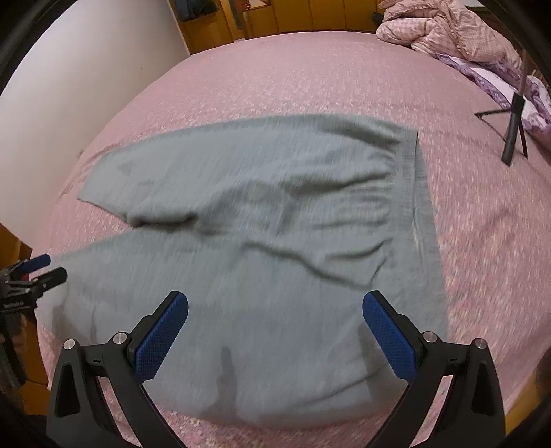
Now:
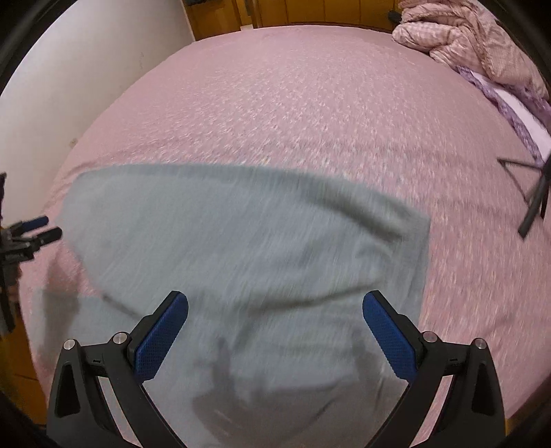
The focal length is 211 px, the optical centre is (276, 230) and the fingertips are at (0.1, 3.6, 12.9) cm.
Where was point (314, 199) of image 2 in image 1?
[328, 128]
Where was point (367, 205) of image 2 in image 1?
[368, 127]
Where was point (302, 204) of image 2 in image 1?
[320, 132]
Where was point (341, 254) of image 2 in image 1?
[355, 159]
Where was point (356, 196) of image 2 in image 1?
[358, 122]
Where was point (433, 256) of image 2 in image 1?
[427, 161]
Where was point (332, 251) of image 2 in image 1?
[346, 158]
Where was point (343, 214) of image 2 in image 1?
[351, 135]
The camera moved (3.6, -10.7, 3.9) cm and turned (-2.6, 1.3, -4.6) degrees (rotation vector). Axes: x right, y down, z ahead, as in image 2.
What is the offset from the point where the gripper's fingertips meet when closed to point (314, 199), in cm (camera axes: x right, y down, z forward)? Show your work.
In image 1: (328, 128)
Lens distortion: too large to triangulate
Depth ≈ 20.2 cm
Right of the camera = (x - centre x) · depth / focal length = (314 - 276) · 20.2 / 211 = 3.6 cm
Down from the camera = (y - centre y) · depth / focal length = (199 - 230) · 20.2 / 211 = -3.0 cm
Offset = (right, down, depth) - fingertips = (3.6, -3.0, 20.2) - (0.1, 3.6, 12.9) = (3.5, -6.6, 7.3) cm
Between the fingers? no
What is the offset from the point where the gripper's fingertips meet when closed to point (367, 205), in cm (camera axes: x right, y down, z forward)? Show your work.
In image 1: (368, 127)
Lens distortion: too large to triangulate
Depth ≈ 17.8 cm
Right of the camera ≈ 8.3 cm
Down from the camera ≈ -2.3 cm
Offset = (right, down, depth) - fingertips = (8.3, -2.3, 17.8) - (0.1, 3.6, 12.9) = (8.2, -5.9, 4.9) cm
Between the fingers? no
